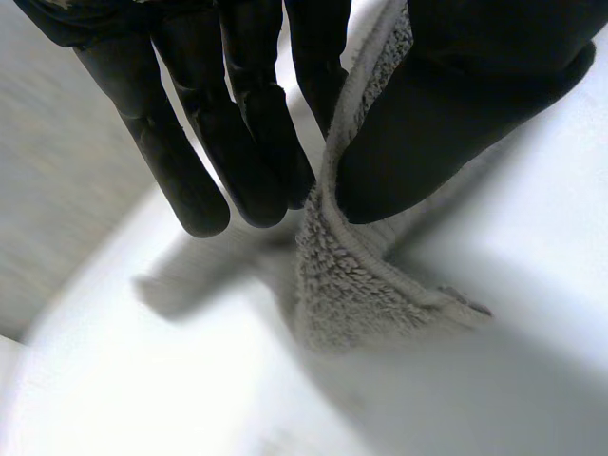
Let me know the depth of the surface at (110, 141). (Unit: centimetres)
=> Approximately 60.4 cm
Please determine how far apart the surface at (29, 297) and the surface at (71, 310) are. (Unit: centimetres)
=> Approximately 9.6 cm
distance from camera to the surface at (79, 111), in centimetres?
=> Approximately 57.3 cm
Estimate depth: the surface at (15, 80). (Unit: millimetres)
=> Approximately 527 mm
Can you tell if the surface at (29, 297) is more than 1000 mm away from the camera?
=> No
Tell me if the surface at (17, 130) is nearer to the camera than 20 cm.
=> No
